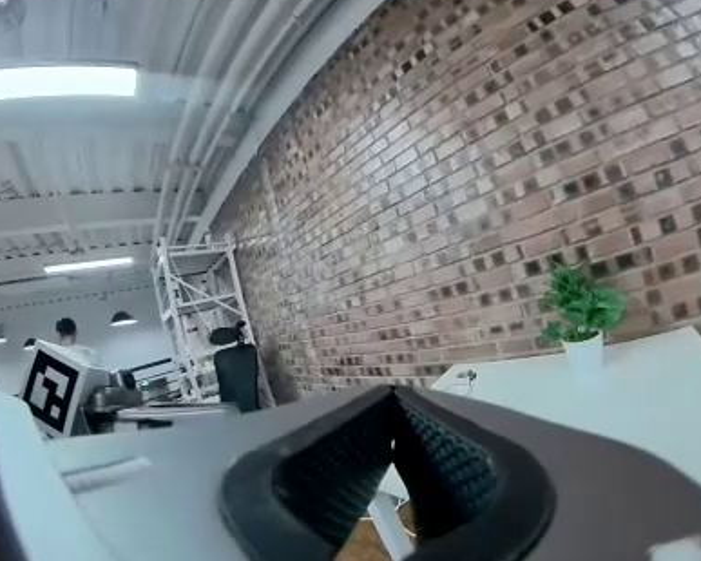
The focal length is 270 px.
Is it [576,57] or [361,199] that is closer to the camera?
[576,57]

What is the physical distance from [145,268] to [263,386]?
3.212 m

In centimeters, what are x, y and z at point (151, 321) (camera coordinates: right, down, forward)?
(-331.6, 71.4, 417.2)

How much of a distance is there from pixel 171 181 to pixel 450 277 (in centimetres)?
270.9

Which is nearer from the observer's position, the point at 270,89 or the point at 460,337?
the point at 460,337

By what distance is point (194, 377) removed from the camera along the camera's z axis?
6.682 feet

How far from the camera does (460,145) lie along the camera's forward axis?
0.814 metres

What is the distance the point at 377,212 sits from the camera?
1.148 metres

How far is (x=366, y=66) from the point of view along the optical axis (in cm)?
104.4

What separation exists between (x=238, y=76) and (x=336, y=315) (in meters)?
1.515

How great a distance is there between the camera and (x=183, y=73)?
1.587 m

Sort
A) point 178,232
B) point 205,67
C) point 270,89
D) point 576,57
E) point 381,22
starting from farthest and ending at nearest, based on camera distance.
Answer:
point 178,232
point 270,89
point 205,67
point 381,22
point 576,57

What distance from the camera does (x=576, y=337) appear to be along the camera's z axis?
54.8 cm

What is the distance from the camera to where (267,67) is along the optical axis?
5.244ft

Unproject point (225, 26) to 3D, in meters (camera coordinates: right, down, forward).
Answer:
(-0.678, -1.226, 0.999)

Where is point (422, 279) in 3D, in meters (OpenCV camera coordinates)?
(0.280, -0.001, 1.038)

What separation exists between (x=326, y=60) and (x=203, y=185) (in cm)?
241.9

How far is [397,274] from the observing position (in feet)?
3.703

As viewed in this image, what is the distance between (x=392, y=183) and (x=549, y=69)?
0.703 m

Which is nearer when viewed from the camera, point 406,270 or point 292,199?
point 406,270

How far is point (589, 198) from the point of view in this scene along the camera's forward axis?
556 millimetres

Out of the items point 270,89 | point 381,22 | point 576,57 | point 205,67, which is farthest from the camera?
point 270,89

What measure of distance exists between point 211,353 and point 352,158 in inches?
75.75
